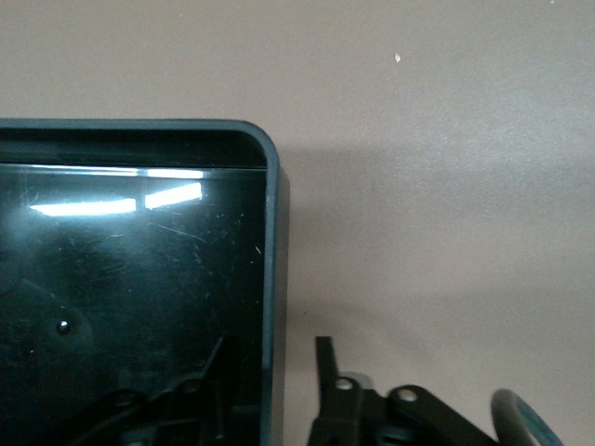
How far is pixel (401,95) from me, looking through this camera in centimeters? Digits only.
21.0
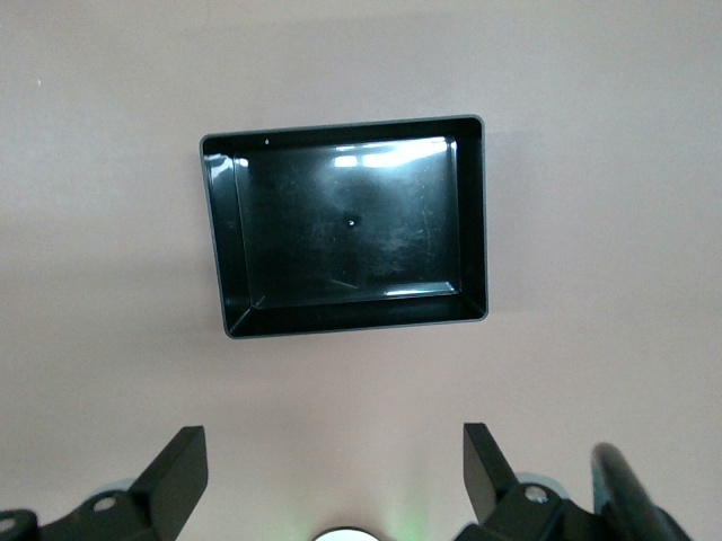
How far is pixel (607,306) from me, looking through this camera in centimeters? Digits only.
63.0
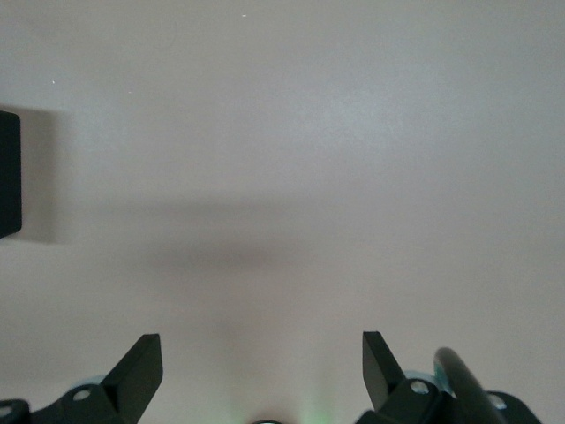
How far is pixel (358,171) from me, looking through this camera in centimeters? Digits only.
61.5
